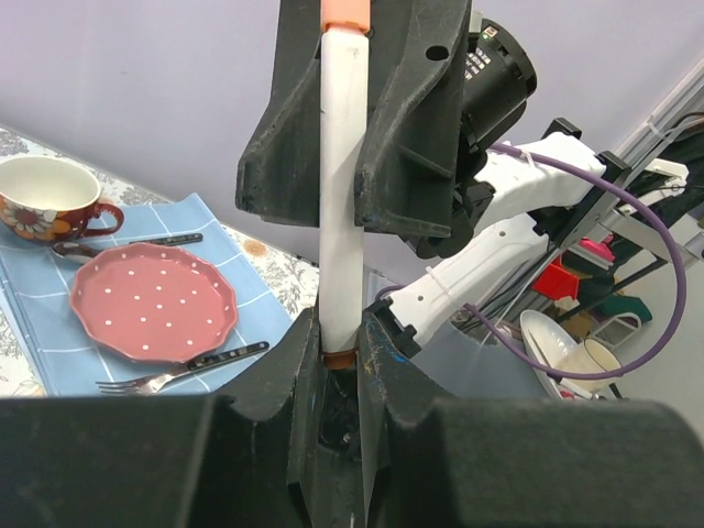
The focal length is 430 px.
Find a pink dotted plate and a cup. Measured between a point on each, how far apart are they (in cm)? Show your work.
Pink dotted plate: at (150, 301), depth ≈ 54.3 cm
Cup: at (50, 195), depth ≈ 55.2 cm
Gap across the image ≈ 19.3 cm
Depth gap = 55.2 - 54.3 = 0.9 cm
Distance = sqrt(gap across the image^2 + depth gap^2) = sqrt(19.3^2 + 0.9^2) = 19.3 cm
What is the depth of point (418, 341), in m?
0.51
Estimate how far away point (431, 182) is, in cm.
16.0
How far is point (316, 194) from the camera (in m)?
0.14
